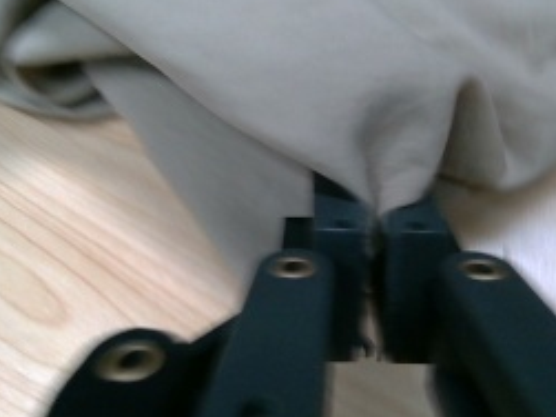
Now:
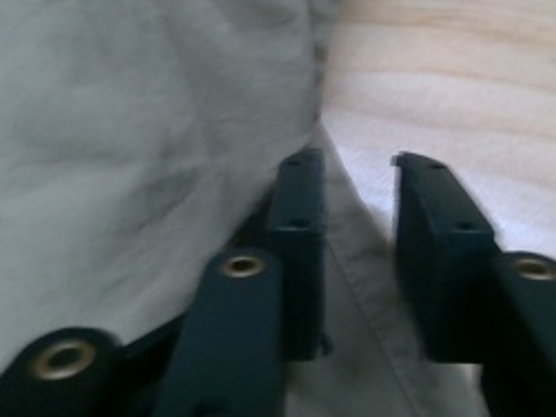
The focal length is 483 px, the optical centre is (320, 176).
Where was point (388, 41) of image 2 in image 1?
out of view
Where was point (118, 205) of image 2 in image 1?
hidden
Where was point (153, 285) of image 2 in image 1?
hidden
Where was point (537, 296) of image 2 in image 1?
on the gripper
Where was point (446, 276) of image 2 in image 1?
on the gripper
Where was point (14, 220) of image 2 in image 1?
hidden
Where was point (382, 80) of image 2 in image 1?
out of view
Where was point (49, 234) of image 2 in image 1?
hidden
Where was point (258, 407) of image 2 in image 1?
on the gripper
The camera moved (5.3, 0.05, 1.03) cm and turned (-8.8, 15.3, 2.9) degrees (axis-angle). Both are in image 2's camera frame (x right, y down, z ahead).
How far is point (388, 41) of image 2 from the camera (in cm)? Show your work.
Same point in image 1: out of view, so can't triangulate
Depth ~ 14.3 cm
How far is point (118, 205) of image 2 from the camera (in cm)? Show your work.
Same point in image 1: hidden, so can't triangulate
Depth ~ 10.6 cm
